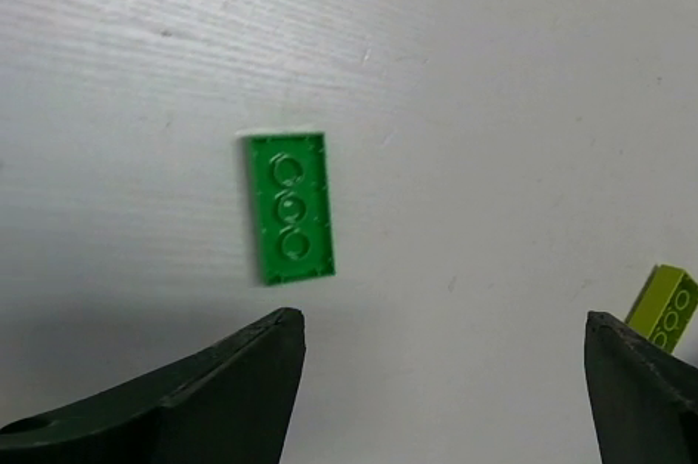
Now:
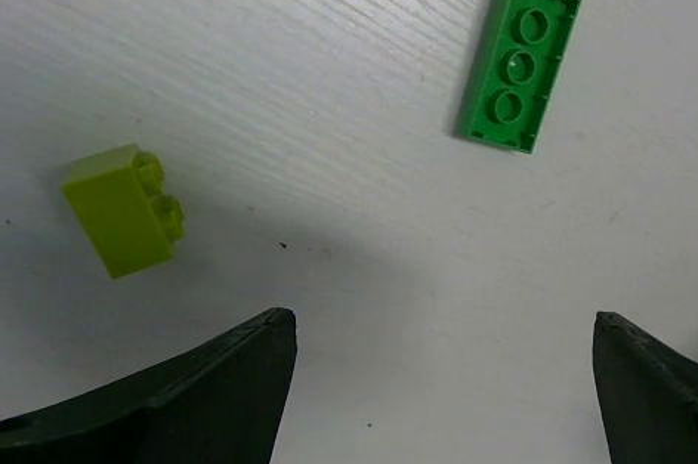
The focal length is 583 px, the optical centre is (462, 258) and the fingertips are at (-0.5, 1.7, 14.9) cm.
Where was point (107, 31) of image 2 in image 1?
out of view
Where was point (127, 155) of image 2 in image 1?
out of view
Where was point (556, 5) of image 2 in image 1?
[305, 143]
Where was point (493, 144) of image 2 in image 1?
[295, 279]
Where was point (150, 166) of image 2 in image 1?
out of view
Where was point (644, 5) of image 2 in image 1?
[396, 103]
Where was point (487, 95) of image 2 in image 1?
[272, 242]
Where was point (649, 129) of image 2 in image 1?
[451, 199]
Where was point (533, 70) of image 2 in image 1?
[305, 205]
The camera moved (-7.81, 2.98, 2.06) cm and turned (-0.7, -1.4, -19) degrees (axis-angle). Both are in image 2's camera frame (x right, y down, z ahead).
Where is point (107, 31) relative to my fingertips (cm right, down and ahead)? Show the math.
Match in image 1: out of view, so can't triangulate
Depth ≈ 17.8 cm
Right of the camera ≈ -11.0 cm
Down from the camera ≈ -7.0 cm
Offset = (right, down, depth) − fingertips = (-11.0, -7.0, 17.8) − (-0.5, 1.7, 14.9) = (-10.5, -8.7, 2.9) cm
Between the fingers? no
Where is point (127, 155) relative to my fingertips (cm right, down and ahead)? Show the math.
Match in image 1: out of view, so can't triangulate
Depth ≈ 17.9 cm
Right of the camera = (x − centre x) × depth ÷ focal length = (127 − 462) × 17.9 ÷ 583 = -10.3 cm
Down from the camera = (y − centre y) × depth ÷ focal length = (155 − 258) × 17.9 ÷ 583 = -3.2 cm
Offset = (right, down, depth) − fingertips = (-10.3, -3.2, 17.9) − (-0.5, 1.7, 14.9) = (-9.8, -4.9, 3.0) cm
Between the fingers? no
